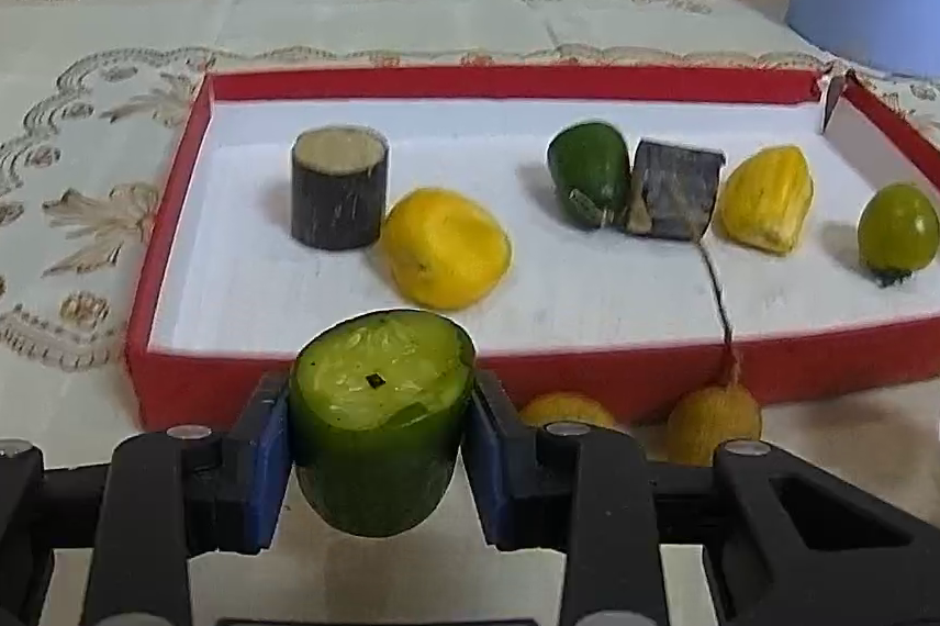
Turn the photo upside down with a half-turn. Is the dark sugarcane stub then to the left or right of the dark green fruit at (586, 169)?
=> right
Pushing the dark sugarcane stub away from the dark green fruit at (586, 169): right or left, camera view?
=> left
